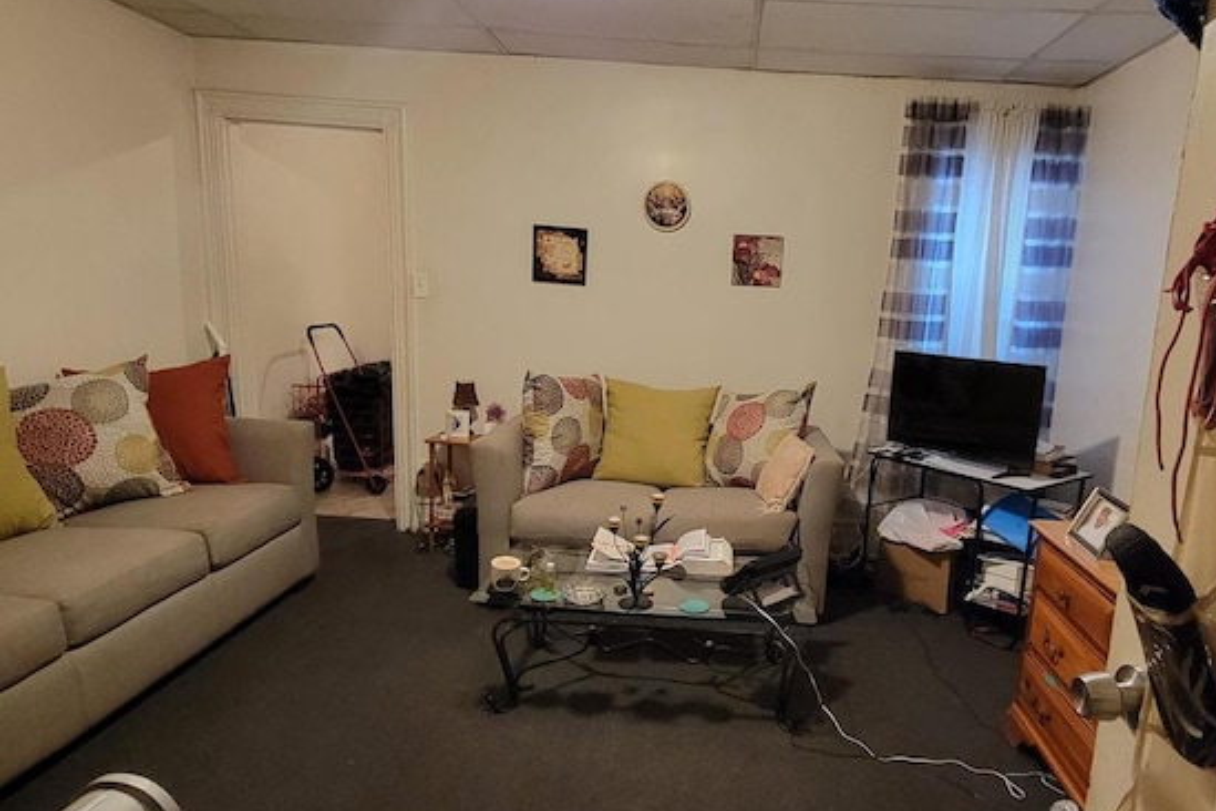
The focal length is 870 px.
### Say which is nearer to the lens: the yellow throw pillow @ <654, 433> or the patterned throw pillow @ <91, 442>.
patterned throw pillow

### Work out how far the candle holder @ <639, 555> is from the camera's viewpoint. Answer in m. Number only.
2.739

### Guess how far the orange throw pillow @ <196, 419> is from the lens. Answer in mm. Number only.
3193

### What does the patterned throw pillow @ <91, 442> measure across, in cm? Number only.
53.5

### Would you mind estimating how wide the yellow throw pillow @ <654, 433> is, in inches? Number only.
16.8

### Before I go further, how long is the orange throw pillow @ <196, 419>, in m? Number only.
0.435

